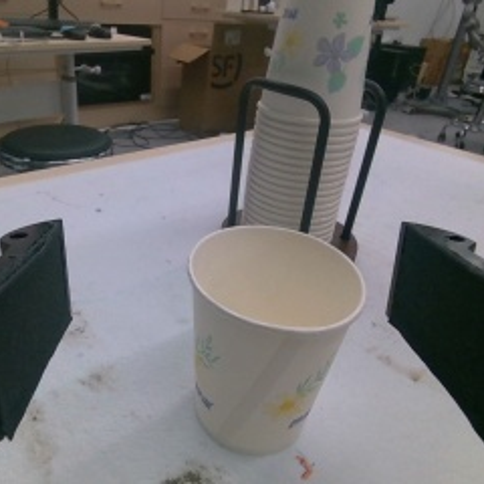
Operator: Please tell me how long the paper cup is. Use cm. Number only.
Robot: 9.6
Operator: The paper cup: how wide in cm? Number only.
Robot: 5.6
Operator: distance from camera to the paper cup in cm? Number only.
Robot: 14.4
